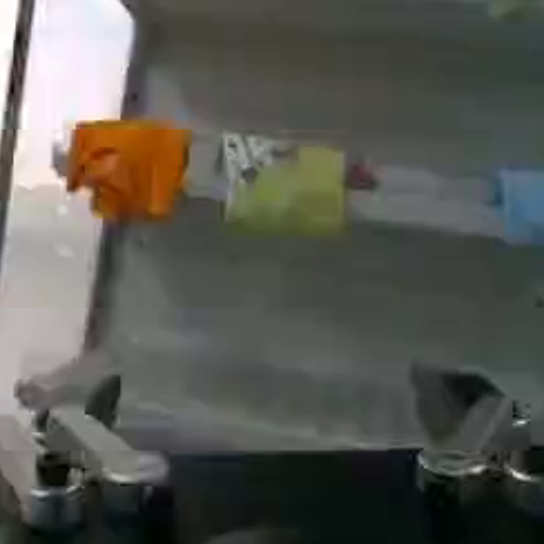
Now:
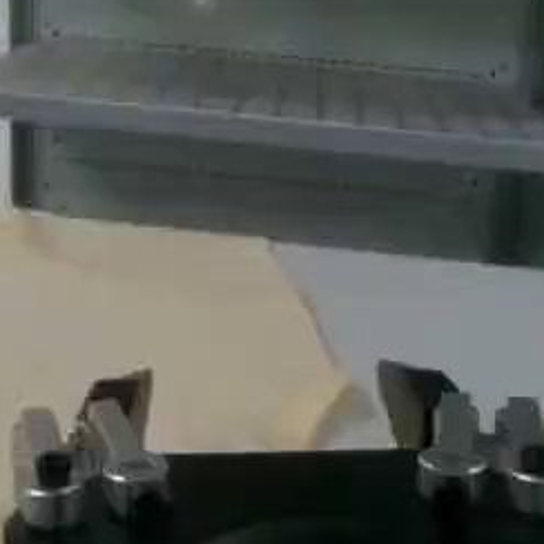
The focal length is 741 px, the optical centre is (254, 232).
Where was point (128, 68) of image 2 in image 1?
[189, 378]
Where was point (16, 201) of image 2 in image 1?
hidden
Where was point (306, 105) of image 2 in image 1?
[351, 426]
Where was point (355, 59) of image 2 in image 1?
[396, 383]
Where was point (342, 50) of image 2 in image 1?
[384, 374]
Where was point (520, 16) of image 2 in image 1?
out of view
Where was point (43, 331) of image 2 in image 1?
out of view
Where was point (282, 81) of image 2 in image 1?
[329, 400]
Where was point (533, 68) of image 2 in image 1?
out of view
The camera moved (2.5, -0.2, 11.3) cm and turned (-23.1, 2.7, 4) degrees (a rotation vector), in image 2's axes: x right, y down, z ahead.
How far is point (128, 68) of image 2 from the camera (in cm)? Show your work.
Same point in image 1: (189, 378)
Lens distortion: small
Without the rotation = (189, 378) rotated by (23.1, -2.7, -4) degrees = (153, 81)
Shift in x = 153 − 128 = 25 px
Pixels from centre = 153 − 254 = -101 px
Depth = (focal length × move right − pixels from centre × move ahead) ÷ shift = (741 × 2.5 − (-101) × 11.3) ÷ 25 = (1852.5 − (-1141.3)) ÷ 25 = 2993.8 ÷ 25 = 119.8 cm
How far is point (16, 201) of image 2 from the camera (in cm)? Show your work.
Same point in image 1: hidden, so can't triangulate
Depth by eye ≈ 145.7 cm
